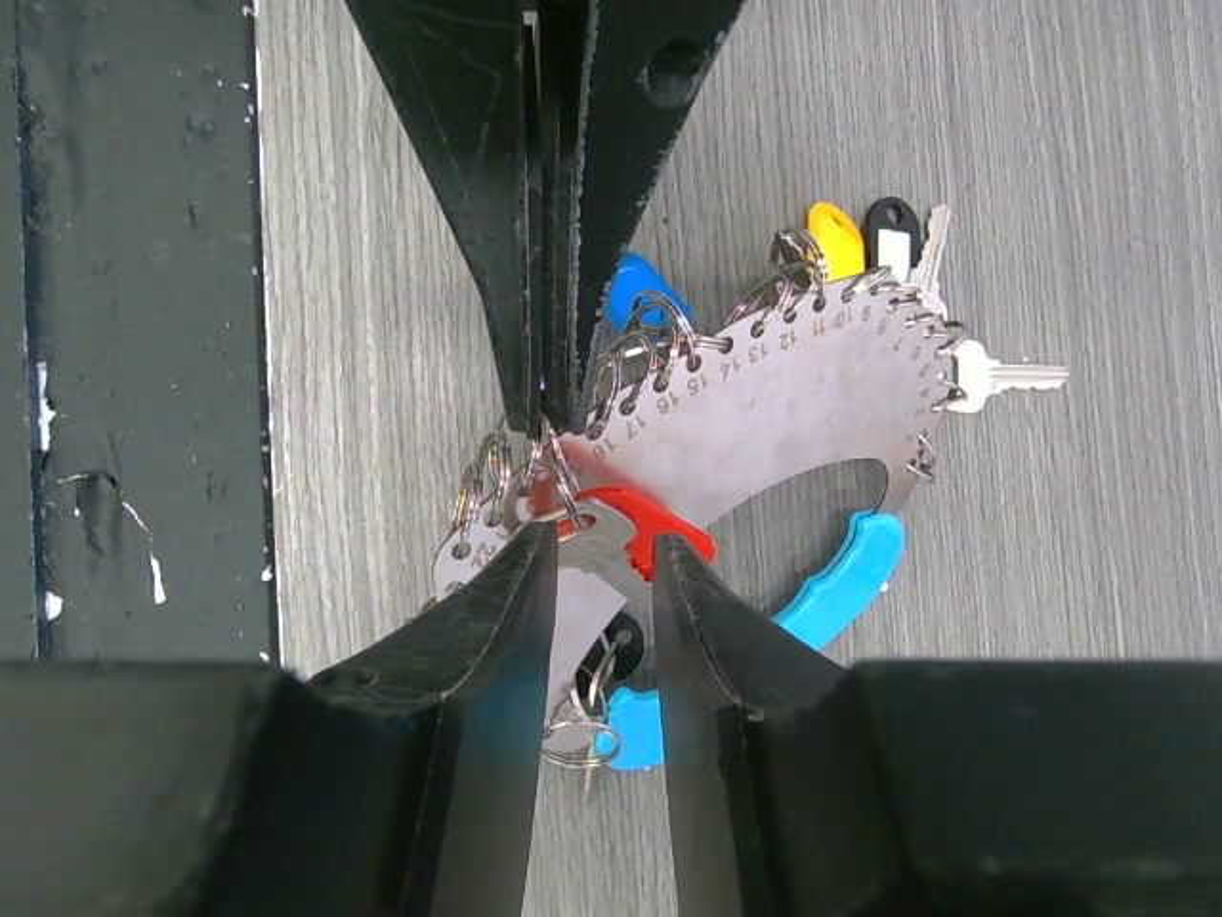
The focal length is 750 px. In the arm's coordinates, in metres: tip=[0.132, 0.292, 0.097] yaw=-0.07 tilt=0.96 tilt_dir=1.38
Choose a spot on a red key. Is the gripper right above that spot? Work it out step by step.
Red key: at (611, 512)
Going straight down, the gripper lands at: (588, 544)
Error right in the image ~ 0.004 m
Error up in the image ~ 0.006 m
Image right, in the arm's axes = (cos(yaw), sin(yaw)) = (cos(-0.07), sin(-0.07)) = (0.998, -0.070)
Image up, in the arm's axes = (-sin(yaw), cos(yaw)) = (0.070, 0.998)
Move = error right * image right + error up * image up = 0.004 * (0.998, -0.070) + 0.006 * (0.070, 0.998) = (0.004, 0.006) m
New position = tip + move = (0.132, 0.292) + (0.004, 0.006) = (0.136, 0.298) m
Distance to move = sqrt(0.004**2 + 0.006**2) = 0.007 m
Lined up (within 0.02 m)? 0.007 < 0.02, so yes
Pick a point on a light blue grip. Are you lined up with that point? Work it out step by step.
Light blue grip: at (850, 583)
Going straight down, the gripper lands at: (588, 544)
Error right in the image ~ 0.091 m
Error up in the image ~ -0.015 m
Image right, in the arm's axes = (cos(yaw), sin(yaw)) = (cos(-0.07), sin(-0.07)) = (0.998, -0.070)
Image up, in the arm's axes = (-sin(yaw), cos(yaw)) = (0.070, 0.998)
Move = error right * image right + error up * image up = 0.091 * (0.998, -0.070) + (-0.015) * (0.070, 0.998) = (0.090, -0.021) m
New position = tip + move = (0.132, 0.292) + (0.090, -0.021) = (0.222, 0.271) m
Distance to move = sqrt(0.090**2 + (-0.021)**2) = 0.092 m
Lined up (within 0.02 m)? 0.092 >= 0.02, so no
